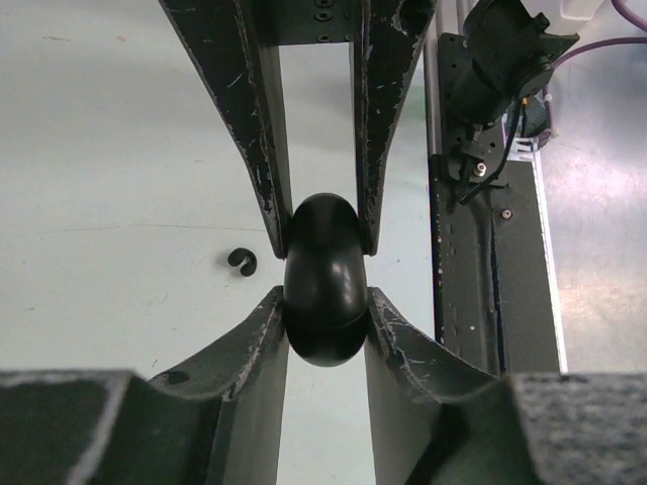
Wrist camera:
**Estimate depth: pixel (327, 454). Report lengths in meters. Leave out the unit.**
0.353

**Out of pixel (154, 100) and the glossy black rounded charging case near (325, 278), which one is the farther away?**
pixel (154, 100)

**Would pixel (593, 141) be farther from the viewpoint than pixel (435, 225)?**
yes

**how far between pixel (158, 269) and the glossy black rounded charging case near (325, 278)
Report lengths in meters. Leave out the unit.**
0.296

